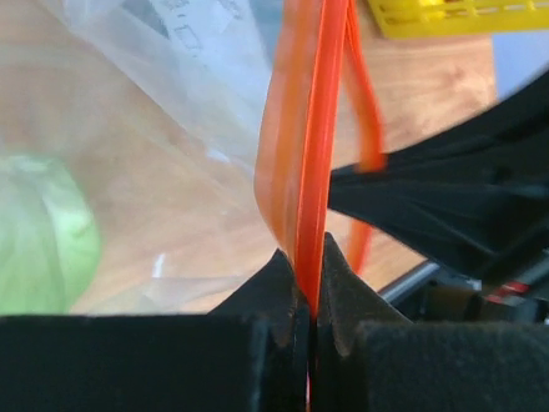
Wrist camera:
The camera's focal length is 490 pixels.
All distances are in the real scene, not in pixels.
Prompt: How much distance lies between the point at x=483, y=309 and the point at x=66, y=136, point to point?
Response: around 40.8 centimeters

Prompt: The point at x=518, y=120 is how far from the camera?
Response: around 17.2 centimeters

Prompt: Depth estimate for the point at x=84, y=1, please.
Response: around 31.0 centimeters

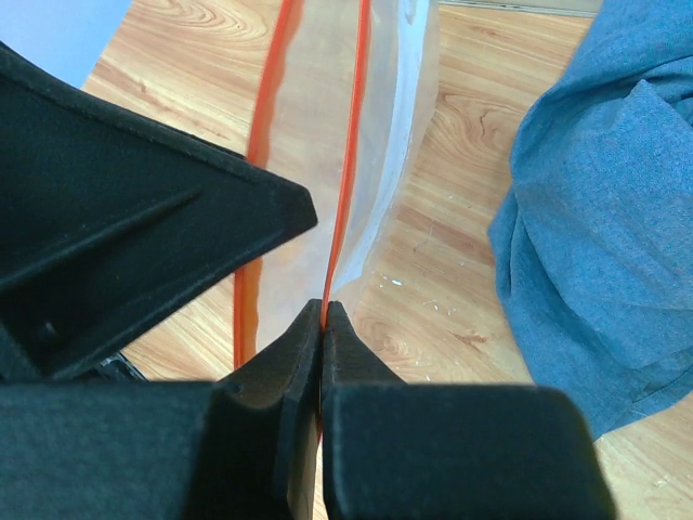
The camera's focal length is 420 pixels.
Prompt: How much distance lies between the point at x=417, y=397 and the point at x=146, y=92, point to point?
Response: around 58.4 centimeters

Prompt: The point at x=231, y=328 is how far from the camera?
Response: around 39.7 centimeters

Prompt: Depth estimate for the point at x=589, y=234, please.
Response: around 22.5 centimeters

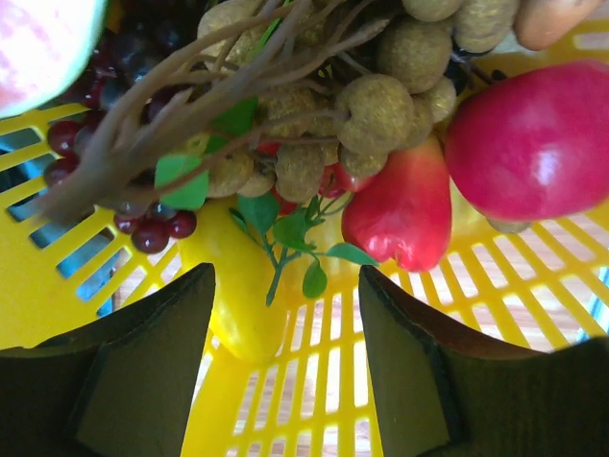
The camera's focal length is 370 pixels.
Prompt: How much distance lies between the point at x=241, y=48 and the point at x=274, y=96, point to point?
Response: around 1.8 centimeters

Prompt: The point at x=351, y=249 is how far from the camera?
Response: around 20.1 centimeters

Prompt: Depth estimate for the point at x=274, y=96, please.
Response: around 12.7 centimeters

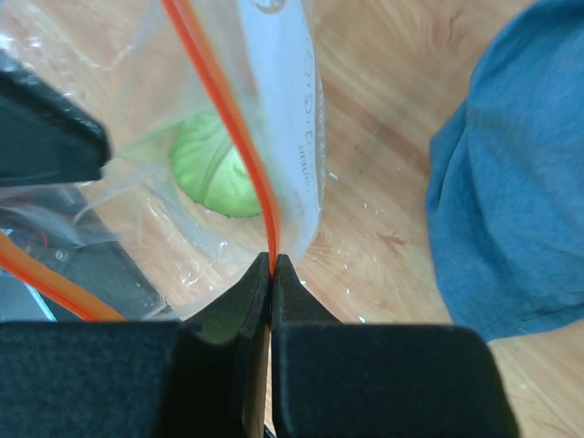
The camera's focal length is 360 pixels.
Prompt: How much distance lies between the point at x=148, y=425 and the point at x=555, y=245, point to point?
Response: around 22.9 centimeters

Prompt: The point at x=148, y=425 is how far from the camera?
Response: around 2.8 centimeters

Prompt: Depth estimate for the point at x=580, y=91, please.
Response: around 14.4 centimeters

